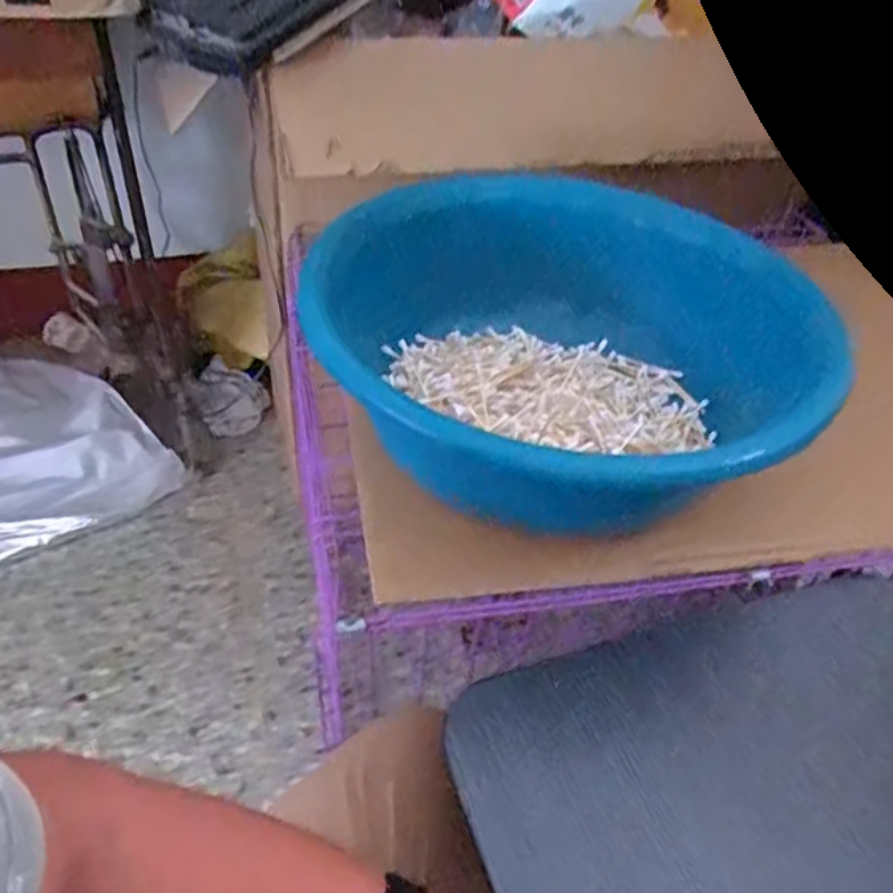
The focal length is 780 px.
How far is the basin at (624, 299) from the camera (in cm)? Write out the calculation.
Edges: (299, 273), (846, 402)
Actual size: about 44.1 cm
Apparent size = sqrt((846 - 299)^2 + (402 - 273)^2) = 562 px
Depth = focal length * actual size / apparent size = 780 * 44.1 / 562 = 61.2 cm
